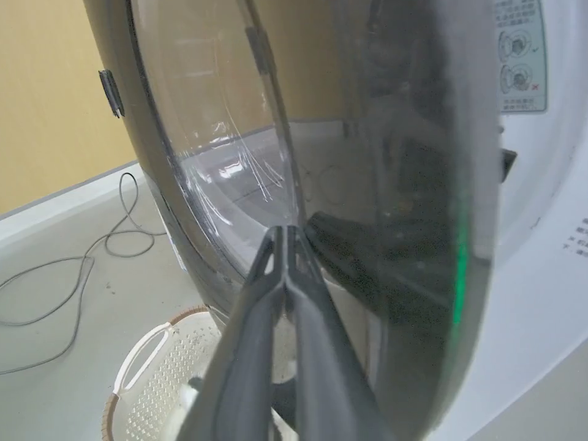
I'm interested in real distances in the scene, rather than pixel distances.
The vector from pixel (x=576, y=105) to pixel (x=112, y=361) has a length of 29.7 inches.
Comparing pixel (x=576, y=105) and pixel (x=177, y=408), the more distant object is pixel (x=177, y=408).
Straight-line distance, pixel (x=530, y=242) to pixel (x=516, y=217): 0.7 inches.
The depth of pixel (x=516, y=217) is 7.9 inches.
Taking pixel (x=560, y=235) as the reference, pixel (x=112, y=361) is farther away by 15.8 inches.
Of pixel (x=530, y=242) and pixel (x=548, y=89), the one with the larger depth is pixel (x=530, y=242).
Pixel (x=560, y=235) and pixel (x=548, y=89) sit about 3.4 inches from each other.
